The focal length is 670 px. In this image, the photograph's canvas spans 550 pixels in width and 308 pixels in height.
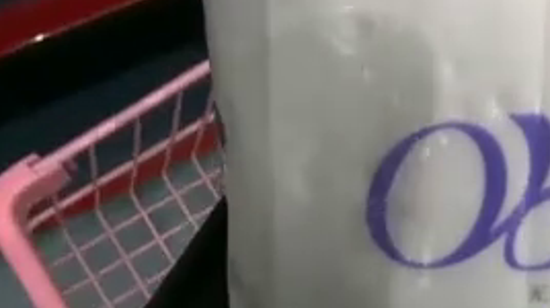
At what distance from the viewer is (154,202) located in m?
1.129

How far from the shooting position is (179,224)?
1131 mm

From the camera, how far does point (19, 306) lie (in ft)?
3.440

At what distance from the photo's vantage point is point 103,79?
41.70 inches

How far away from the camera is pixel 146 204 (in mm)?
1125

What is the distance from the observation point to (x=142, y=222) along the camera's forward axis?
111.3cm

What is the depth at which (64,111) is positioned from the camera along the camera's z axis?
1.045 metres
